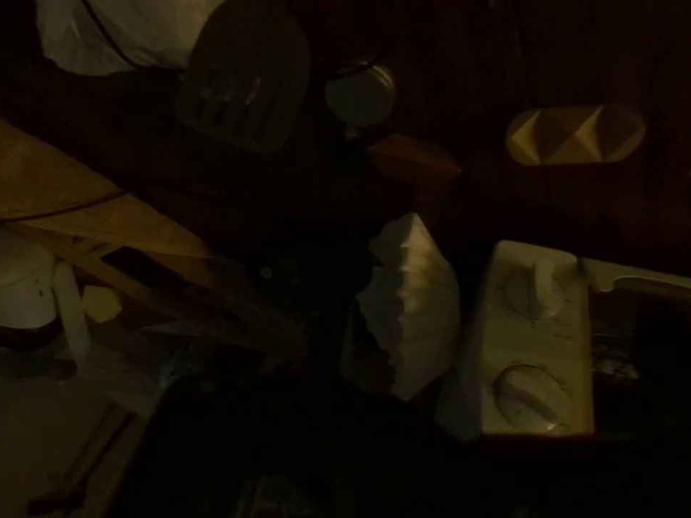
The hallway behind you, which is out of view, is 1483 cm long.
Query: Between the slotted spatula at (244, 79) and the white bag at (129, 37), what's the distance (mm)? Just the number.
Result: 64
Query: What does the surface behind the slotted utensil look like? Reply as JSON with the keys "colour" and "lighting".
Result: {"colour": "dark reddish brown", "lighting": "very dim"}
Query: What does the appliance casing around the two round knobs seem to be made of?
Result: It seems to be made of pale, painted metal or plastic.
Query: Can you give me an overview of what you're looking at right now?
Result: I'm looking at a very dim, cluttered scene with a pale appliance that has two knobs on the right and a slotted utensil head near the top. There's also a white, ridged object in the middle, a pale bag at the top left and a pale oblong object with a faceted face at the upper right. Much of the lower part is too dark to make out.
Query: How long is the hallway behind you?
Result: 1483 cm
